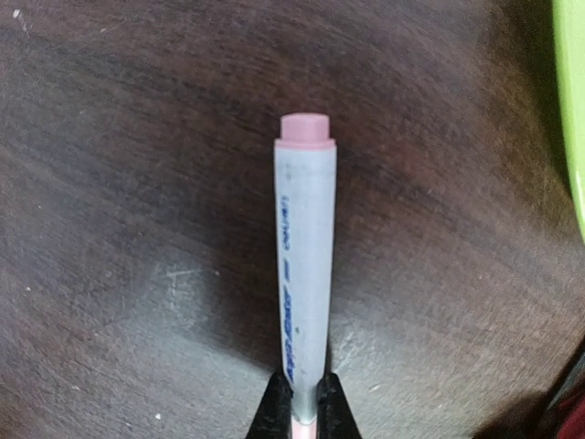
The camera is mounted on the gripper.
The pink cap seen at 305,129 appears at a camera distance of 2.5 inches.
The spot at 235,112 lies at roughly 2.6 inches from the camera.
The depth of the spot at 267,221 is 2.9 inches.
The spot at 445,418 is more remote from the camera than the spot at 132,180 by 1.7 inches.
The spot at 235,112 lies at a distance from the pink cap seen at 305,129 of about 0.7 inches.
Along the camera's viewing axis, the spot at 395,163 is 2.8 inches out.
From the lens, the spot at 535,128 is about 2.7 inches away.
